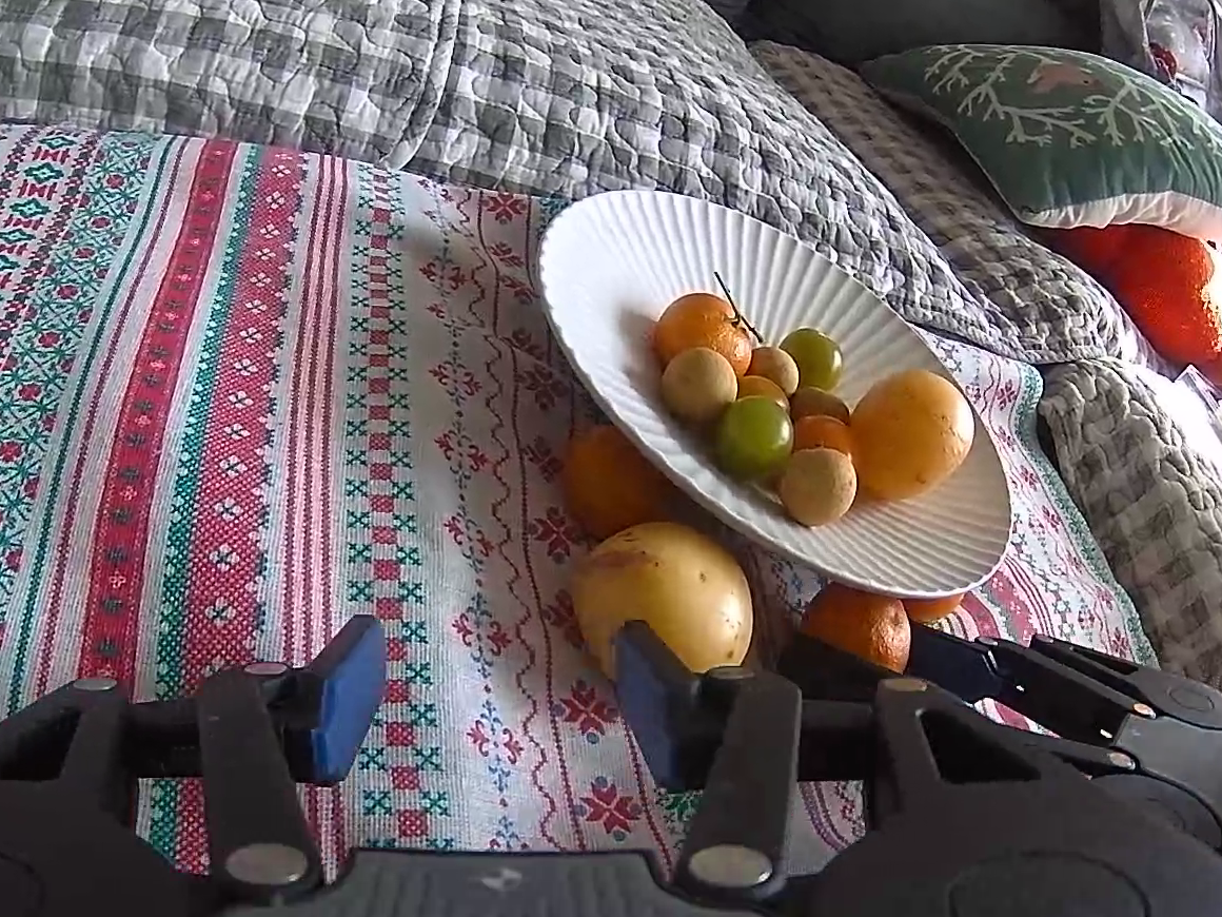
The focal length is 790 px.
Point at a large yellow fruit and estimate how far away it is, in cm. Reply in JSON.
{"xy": [672, 579], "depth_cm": 19.1}
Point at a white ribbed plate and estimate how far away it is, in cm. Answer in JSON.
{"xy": [619, 255], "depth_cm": 29.9}
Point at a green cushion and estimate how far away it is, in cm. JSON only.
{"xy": [1077, 140], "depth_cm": 45.4}
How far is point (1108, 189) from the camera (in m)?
0.45
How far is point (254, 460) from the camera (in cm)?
20.4
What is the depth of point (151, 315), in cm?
22.5
